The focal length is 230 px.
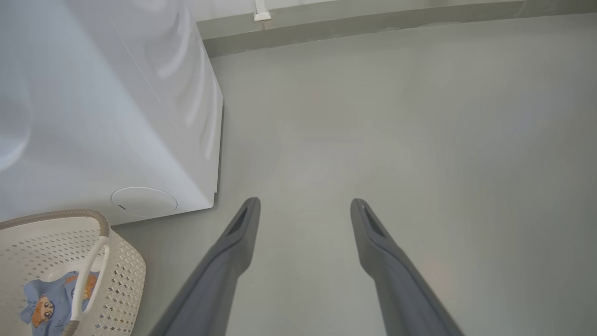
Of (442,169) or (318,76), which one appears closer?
(442,169)

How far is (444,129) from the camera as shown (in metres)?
0.54

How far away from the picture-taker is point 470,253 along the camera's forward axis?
0.37 metres

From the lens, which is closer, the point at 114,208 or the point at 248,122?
the point at 114,208

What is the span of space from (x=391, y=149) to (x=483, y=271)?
0.28 metres

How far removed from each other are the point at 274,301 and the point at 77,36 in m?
0.40

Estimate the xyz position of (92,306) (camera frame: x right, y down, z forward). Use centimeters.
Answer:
(-25.0, 16.9, 27.3)

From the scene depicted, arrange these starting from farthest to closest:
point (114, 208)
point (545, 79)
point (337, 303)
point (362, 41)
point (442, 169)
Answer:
point (362, 41) → point (545, 79) → point (442, 169) → point (114, 208) → point (337, 303)

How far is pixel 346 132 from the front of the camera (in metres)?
0.56

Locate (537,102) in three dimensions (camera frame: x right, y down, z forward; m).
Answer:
(0.622, -0.171, 0.565)

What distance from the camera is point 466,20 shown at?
86.1 centimetres

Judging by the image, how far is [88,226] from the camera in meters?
0.36

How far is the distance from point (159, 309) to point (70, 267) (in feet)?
0.74

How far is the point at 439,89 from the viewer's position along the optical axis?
2.060 feet

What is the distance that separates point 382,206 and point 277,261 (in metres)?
0.22

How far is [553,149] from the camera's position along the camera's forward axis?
0.48m

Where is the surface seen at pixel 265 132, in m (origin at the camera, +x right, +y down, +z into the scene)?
(-0.078, -0.093, 0.595)

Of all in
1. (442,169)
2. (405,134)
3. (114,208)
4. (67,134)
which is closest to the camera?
(67,134)

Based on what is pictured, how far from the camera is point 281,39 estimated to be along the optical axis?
85.8 cm

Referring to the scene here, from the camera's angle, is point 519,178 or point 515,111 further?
point 515,111

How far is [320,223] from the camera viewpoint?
0.43 metres

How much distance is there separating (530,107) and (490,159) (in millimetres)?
242
